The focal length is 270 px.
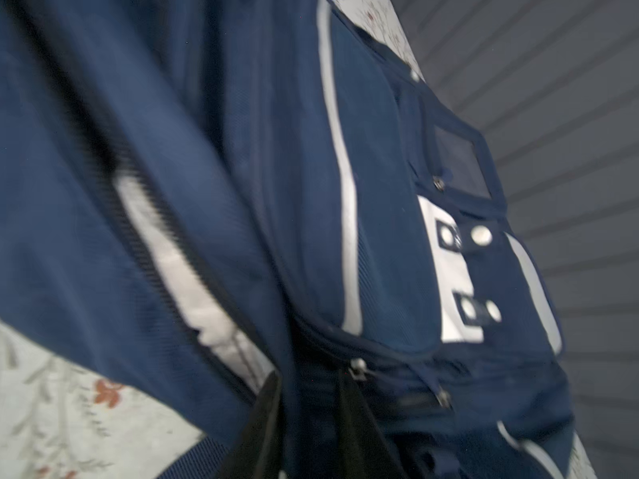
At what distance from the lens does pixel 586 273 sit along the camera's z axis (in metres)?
0.376

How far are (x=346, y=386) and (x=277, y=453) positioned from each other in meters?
0.026

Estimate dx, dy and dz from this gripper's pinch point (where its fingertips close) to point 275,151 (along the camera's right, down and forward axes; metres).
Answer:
(-0.014, -0.082, 0.013)

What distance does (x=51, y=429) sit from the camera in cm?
11.5

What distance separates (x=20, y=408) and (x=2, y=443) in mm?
12

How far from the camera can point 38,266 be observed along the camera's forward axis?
4.15 inches

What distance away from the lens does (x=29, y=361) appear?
4.59 inches

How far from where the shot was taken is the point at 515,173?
42.2 centimetres

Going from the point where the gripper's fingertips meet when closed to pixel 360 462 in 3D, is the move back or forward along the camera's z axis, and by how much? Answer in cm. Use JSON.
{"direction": "back", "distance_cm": 3.5}

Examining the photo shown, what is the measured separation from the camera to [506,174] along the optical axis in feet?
1.415

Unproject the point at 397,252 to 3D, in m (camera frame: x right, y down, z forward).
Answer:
(0.044, 0.007, 0.155)

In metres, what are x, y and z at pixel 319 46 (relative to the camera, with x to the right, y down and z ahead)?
(0.000, -0.099, 0.145)

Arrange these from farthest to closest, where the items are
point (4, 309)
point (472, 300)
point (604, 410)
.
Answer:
point (604, 410) > point (472, 300) > point (4, 309)

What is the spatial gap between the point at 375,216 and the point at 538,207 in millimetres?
392

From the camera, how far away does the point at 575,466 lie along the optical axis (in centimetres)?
35.3

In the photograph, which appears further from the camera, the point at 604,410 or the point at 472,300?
the point at 604,410

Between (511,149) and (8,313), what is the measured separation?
55.2 centimetres

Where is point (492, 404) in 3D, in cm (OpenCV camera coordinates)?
(11.5, 10.3, 18.5)

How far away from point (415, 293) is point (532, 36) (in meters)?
0.451

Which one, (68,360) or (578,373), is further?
(578,373)

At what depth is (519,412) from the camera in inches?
7.81

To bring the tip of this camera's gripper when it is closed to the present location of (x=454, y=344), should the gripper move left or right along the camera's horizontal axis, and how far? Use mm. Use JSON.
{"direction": "right", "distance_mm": 95}

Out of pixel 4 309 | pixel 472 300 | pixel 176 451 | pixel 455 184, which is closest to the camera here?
pixel 4 309

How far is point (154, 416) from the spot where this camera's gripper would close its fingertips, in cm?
9.6

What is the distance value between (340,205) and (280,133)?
41mm

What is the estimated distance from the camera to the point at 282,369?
104mm
